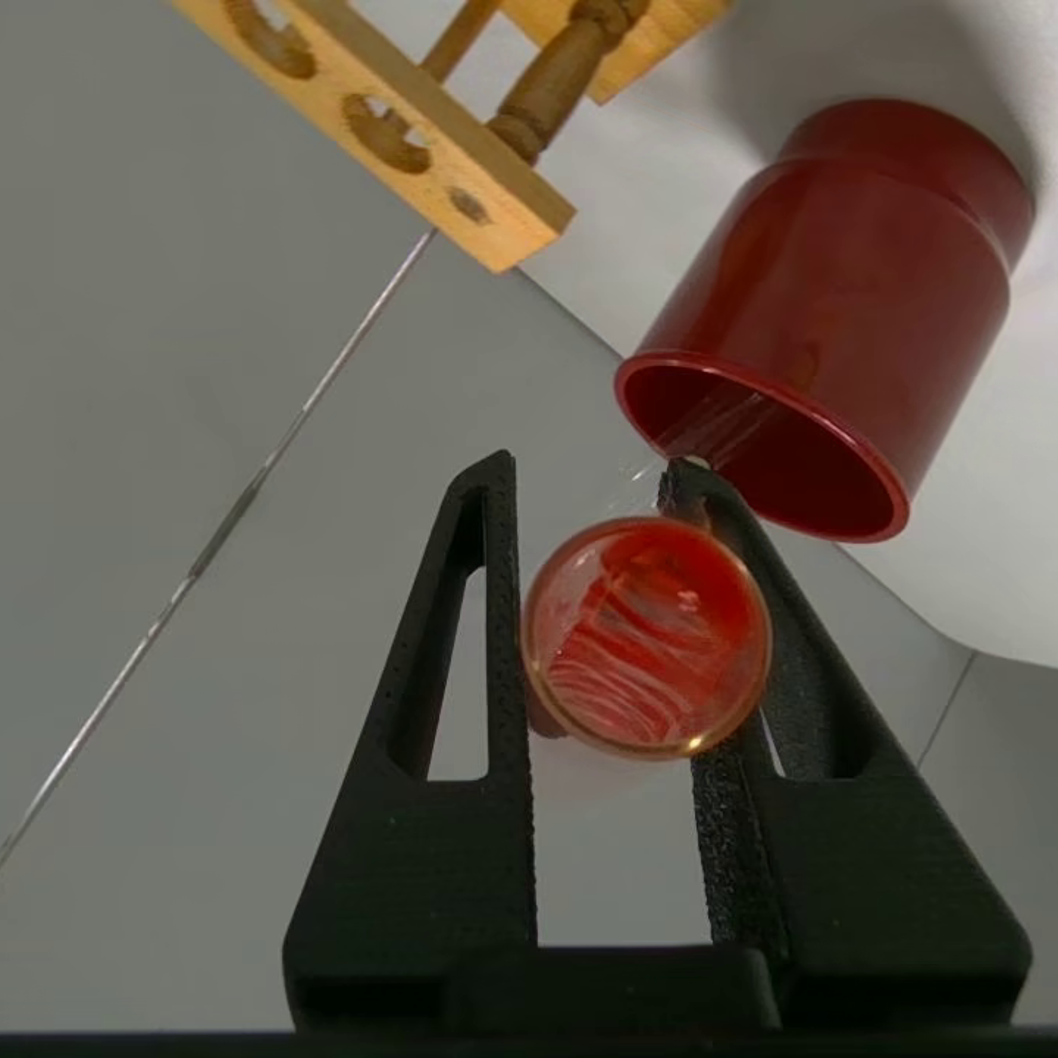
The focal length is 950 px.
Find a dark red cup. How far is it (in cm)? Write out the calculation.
Position in the image: (828, 325)
Edge pixels: (717, 226), (968, 387)
Size in the image = √((968 − 717)² + (387 − 226)²) = 298 px
Physical size ≈ 7.3 cm
Distance from the camera = focal length × physical size ÷ size in the image = 950 × 7.3 ÷ 298 = 23.3 cm
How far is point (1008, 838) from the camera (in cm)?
61.5
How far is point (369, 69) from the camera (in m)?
0.19
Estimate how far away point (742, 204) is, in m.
0.25
